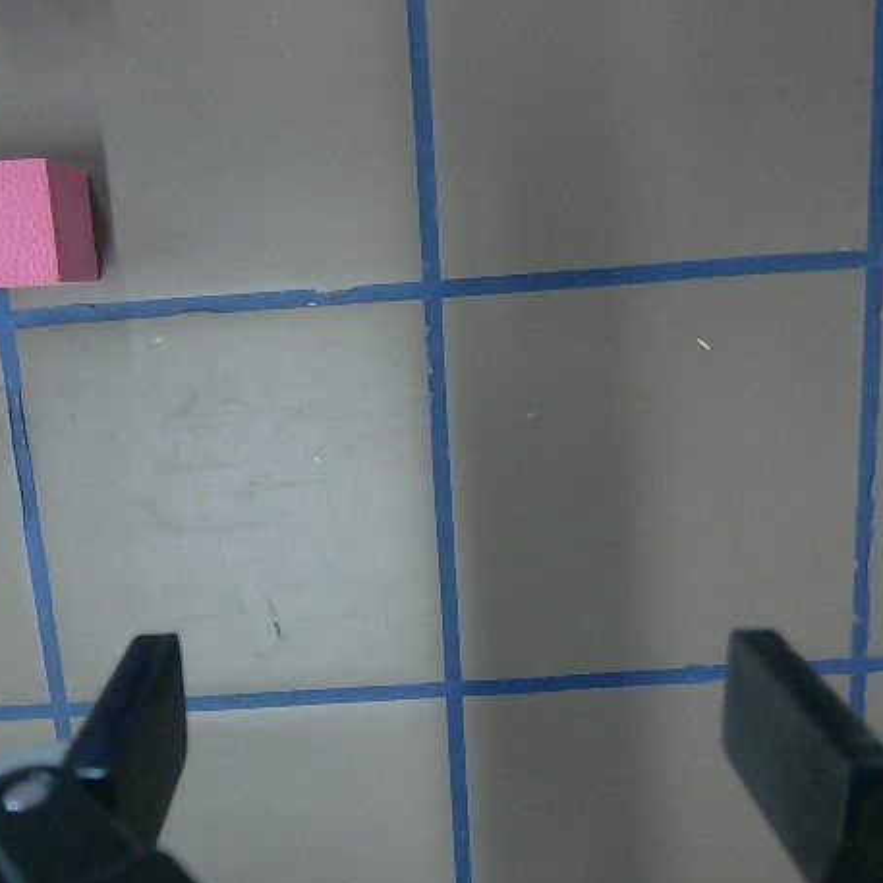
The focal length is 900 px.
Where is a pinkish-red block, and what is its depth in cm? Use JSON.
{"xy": [8, 223], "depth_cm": 43.6}
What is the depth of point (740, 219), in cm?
48.6
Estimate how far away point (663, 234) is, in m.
0.488
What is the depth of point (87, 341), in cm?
50.6
